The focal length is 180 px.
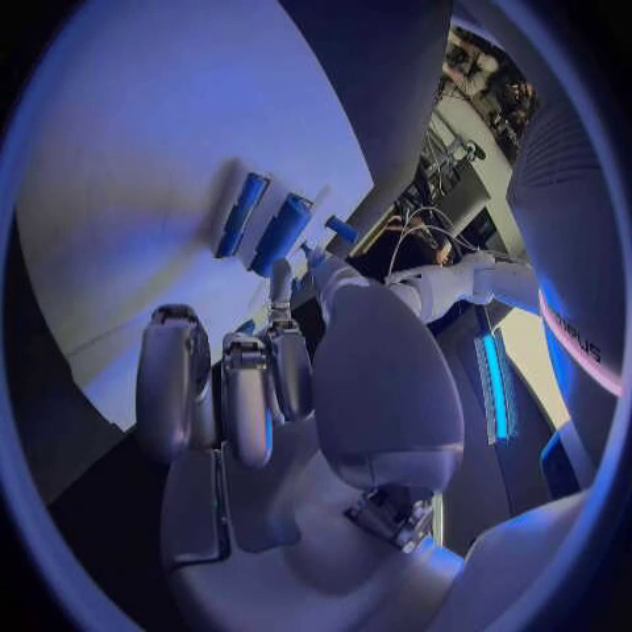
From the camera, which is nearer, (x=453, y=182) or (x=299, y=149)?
(x=299, y=149)

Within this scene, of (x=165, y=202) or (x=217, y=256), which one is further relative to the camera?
(x=217, y=256)

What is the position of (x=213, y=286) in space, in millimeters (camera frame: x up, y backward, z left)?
(23, -153, 93)

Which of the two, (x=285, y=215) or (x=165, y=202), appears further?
(x=285, y=215)

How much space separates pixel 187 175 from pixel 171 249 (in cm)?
4.0

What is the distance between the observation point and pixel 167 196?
6.3cm

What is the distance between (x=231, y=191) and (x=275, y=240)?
48 millimetres

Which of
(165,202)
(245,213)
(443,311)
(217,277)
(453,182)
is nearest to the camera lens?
(165,202)

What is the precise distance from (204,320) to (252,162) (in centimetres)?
14.7

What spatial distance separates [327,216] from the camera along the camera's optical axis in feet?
0.769

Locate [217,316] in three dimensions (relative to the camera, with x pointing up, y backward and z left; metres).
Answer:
(0.000, -0.200, 0.116)

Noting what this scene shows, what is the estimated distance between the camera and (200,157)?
0.063 m

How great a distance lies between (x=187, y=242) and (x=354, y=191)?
0.240m

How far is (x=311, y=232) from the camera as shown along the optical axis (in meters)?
0.227

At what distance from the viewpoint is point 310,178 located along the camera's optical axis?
145 millimetres

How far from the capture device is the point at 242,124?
0.218 feet

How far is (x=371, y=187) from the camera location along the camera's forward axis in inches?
11.28

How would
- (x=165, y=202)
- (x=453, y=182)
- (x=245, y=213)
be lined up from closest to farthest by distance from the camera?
(x=165, y=202)
(x=245, y=213)
(x=453, y=182)

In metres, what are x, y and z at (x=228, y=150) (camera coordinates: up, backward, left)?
(0.071, -0.072, 0.044)

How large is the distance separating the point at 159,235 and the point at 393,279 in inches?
15.71

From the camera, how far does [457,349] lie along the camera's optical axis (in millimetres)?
2029

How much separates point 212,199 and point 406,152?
36.3cm

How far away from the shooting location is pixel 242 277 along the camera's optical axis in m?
0.188
